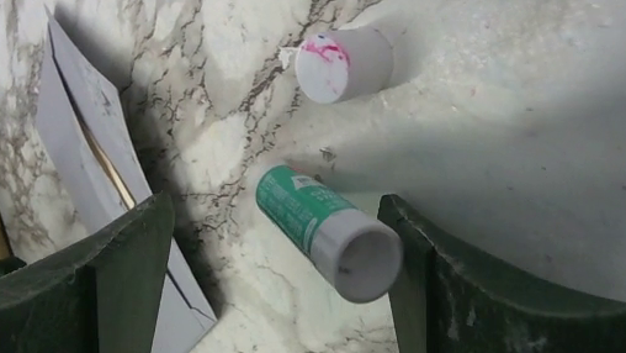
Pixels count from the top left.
Input: What's the approach-axis offset to the envelope located at (x=83, y=131) from the fingertips? In mm, please. Just the number.
Output: 127
Input: State the lateral offset of the envelope located at (x=83, y=131) with respect to the gripper tips. In mm, please. Just the number. Use signs: + is right.
Output: -130
